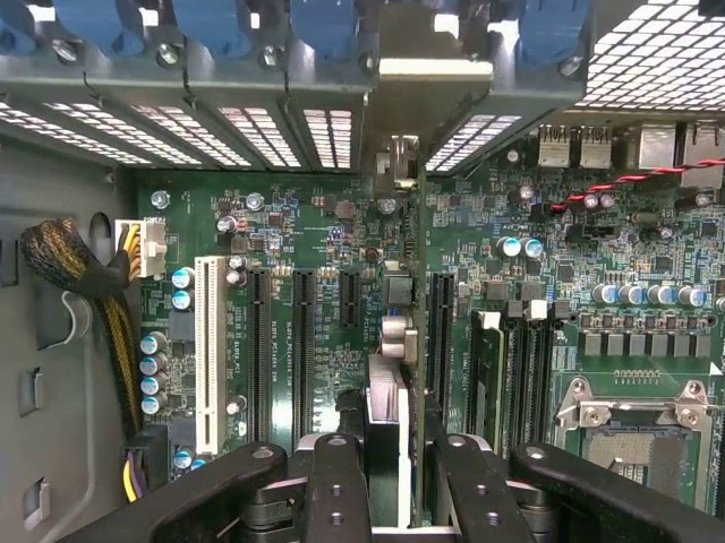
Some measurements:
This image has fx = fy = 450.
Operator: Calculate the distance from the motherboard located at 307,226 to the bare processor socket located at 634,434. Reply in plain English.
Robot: A string stretched from the motherboard located at 307,226 to the bare processor socket located at 634,434 would measure 182 millimetres.
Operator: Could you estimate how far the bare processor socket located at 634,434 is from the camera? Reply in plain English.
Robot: The bare processor socket located at 634,434 appears at a camera distance of 209 millimetres.
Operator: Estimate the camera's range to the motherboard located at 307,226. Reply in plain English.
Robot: In camera coordinates, the motherboard located at 307,226 has a depth of 200 millimetres.
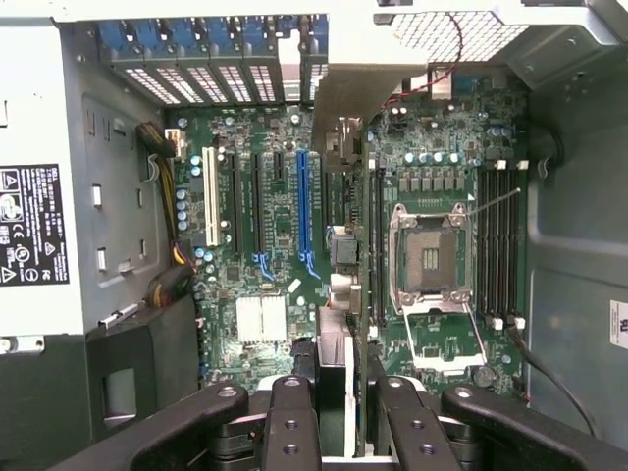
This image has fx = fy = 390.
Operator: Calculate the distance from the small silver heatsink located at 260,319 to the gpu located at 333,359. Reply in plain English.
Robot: A string stretched from the small silver heatsink located at 260,319 to the gpu located at 333,359 would measure 242 millimetres.
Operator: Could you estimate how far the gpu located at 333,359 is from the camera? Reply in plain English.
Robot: The gpu located at 333,359 appears at a camera distance of 119 millimetres.
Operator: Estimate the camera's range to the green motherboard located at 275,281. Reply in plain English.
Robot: In camera coordinates, the green motherboard located at 275,281 has a depth of 355 millimetres.
